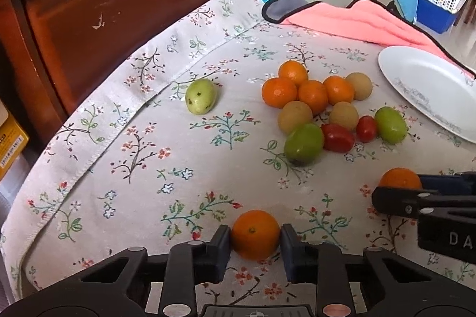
Query: I want a half-size crop that excludes the part of the wooden headboard near <63, 13>. Which half do I discard, right or left?
Result: left
Query: If an object at the centre and the blue crate near <432, 16> were listed from right to left, would the blue crate near <432, 16> be listed before or after the centre object?
Result: before
